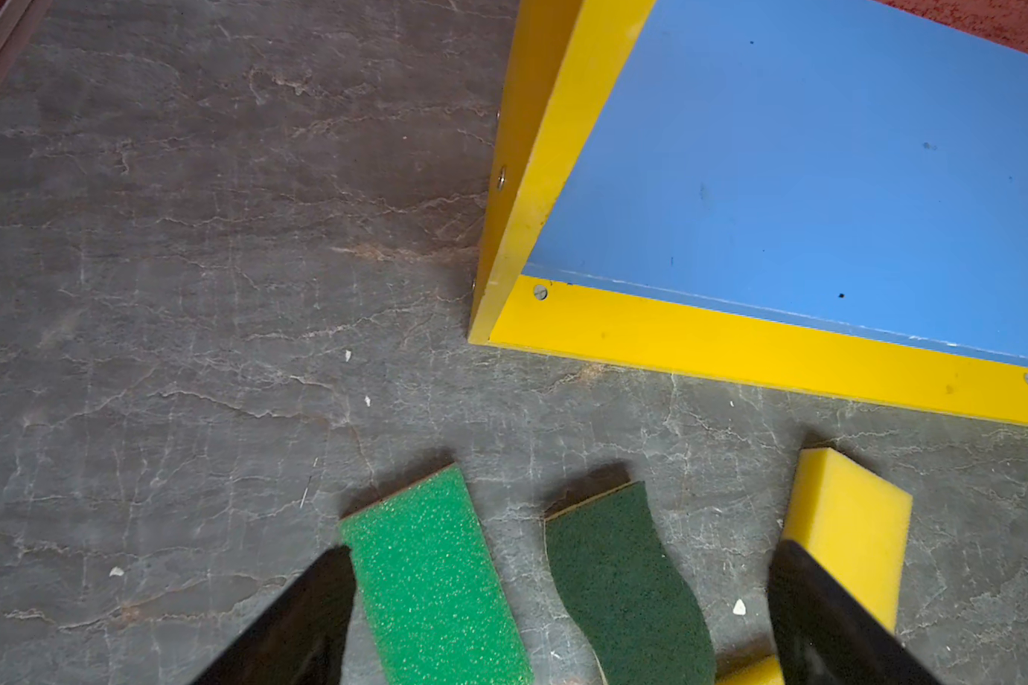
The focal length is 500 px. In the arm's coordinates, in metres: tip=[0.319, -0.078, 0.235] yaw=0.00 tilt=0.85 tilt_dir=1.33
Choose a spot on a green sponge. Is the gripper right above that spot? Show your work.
Green sponge: at (435, 603)
Spot straight below the gripper: (467, 514)
Gap right in the picture ≈ -0.014 m
Gap up in the picture ≈ -0.040 m
Picture right, in the arm's axes = (cos(yaw), sin(yaw)) = (cos(0.00), sin(0.00)) = (1.000, 0.000)
Picture up, in the arm's axes = (-sin(yaw), cos(yaw)) = (0.000, 1.000)
Move = gap right × picture right + gap up × picture up = -0.014 × (1.000, 0.000) + (-0.040) × (0.000, 1.000) = (-0.014, -0.040) m
Goal = tip + move = (0.319, -0.078) + (-0.014, -0.040) = (0.305, -0.118) m
Length of the move = √((-0.014)² + (-0.040)²) = 0.042 m
Lined up (within 0.02 m)? 0.042 ≥ 0.02, so no
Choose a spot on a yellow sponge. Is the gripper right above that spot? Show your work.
Yellow sponge: at (846, 520)
Spot straight below the gripper: (467, 514)
Gap right in the picture ≈ 0.243 m
Gap up in the picture ≈ -0.007 m
Picture right, in the arm's axes = (cos(yaw), sin(yaw)) = (cos(0.00), sin(0.00)) = (1.000, 0.000)
Picture up, in the arm's axes = (-sin(yaw), cos(yaw)) = (0.000, 1.000)
Move = gap right × picture right + gap up × picture up = 0.243 × (1.000, 0.000) + (-0.007) × (0.000, 1.000) = (0.243, -0.007) m
Goal = tip + move = (0.319, -0.078) + (0.243, -0.007) = (0.562, -0.085) m
Length of the move = √(0.243² + (-0.007)²) = 0.243 m
Lined up (within 0.02 m)? 0.243 ≥ 0.02, so no
